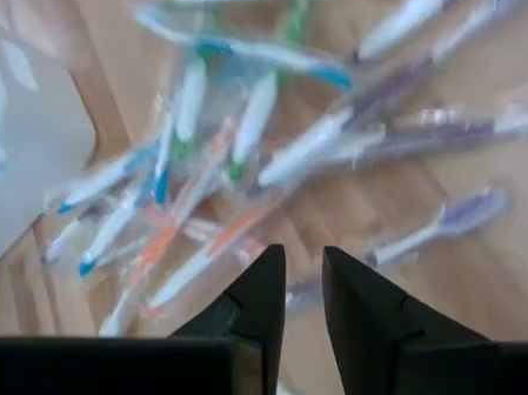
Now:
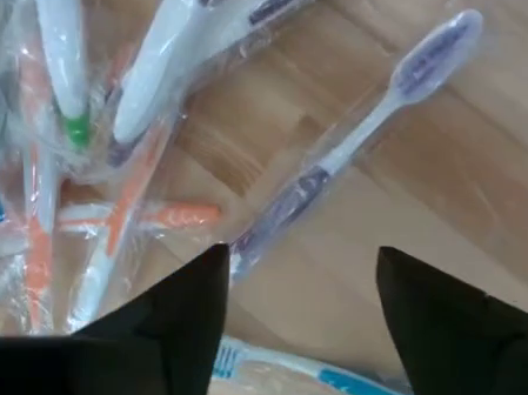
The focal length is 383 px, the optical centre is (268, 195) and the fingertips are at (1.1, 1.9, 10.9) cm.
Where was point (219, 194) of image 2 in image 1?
[296, 250]
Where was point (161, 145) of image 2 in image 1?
[277, 201]
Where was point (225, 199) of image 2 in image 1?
[298, 255]
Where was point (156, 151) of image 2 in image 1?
[272, 204]
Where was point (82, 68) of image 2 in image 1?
[256, 139]
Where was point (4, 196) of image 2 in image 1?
[167, 192]
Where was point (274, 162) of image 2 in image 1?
[344, 241]
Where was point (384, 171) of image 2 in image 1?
[414, 273]
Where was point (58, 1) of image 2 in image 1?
[262, 102]
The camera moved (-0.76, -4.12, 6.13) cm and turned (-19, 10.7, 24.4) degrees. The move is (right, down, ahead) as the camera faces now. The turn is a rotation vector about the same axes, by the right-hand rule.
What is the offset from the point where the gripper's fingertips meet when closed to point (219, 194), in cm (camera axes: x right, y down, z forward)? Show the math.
Same point in image 1: (296, 250)
Lens distortion: small
With the camera's turn undone = (296, 250) rotated by (19, -10.7, -24.4) degrees = (219, 124)
Shift in y = 124 - 194 = -70 px
Pixels from centre = 124 - 195 = -71 px
Depth = (focal length × move down - pixels from centre × move ahead) / shift = (383 × (-4.12) - (-71) × 6.13) / (-70) = (-1577.96 - (-435.23)) / (-70) = -1142.73 / (-70) = 16.3 cm
Right of the camera = (x - centre x) × depth / focal length = (219 - 268) × 16.3 / 383 = -2.1 cm
Down from the camera = (y - centre y) × depth / focal length = (194 - 195) × 16.3 / 383 = 0.0 cm
From the fingertips = (right, down, depth) - fingertips = (-2.1, 0.0, 16.3) - (1.1, 1.9, 10.9) = (-3.2, -1.9, 5.4) cm
Between the fingers? no
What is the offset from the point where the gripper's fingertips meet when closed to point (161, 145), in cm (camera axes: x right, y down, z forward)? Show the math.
Same point in image 1: (277, 201)
Lens distortion: small
With the camera's turn undone = (277, 201) rotated by (19, -10.7, -24.4) degrees = (179, 84)
Shift in y = 84 - 145 = -61 px
Pixels from centre = 84 - 195 = -111 px
Depth = (focal length × move down - pixels from centre × move ahead) / shift = (383 × (-4.12) - (-111) × 6.13) / (-61) = (-1577.96 - (-680.43)) / (-61) = -897.53 / (-61) = 14.7 cm
Right of the camera = (x - centre x) × depth / focal length = (161 - 268) × 14.7 / 383 = -4.1 cm
Down from the camera = (y - centre y) × depth / focal length = (145 - 195) × 14.7 / 383 = -1.9 cm
From the fingertips = (right, down, depth) - fingertips = (-4.1, -1.9, 14.7) - (1.1, 1.9, 10.9) = (-5.2, -3.8, 3.8) cm
Between the fingers? no
